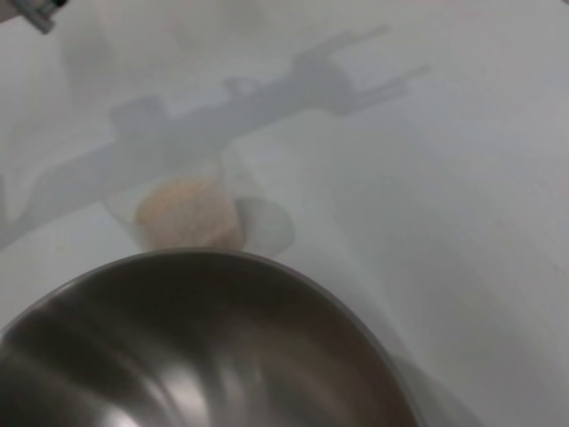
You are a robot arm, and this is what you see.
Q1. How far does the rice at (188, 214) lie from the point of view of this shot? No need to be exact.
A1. It's 0.31 m away.

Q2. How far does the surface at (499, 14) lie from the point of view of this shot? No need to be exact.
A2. It's 0.43 m away.

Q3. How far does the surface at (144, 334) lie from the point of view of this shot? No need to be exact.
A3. It's 0.28 m away.

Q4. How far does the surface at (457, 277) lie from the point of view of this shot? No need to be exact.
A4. It's 0.31 m away.

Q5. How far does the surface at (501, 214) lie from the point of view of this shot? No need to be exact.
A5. It's 0.33 m away.

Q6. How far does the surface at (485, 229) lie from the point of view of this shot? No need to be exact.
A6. It's 0.32 m away.

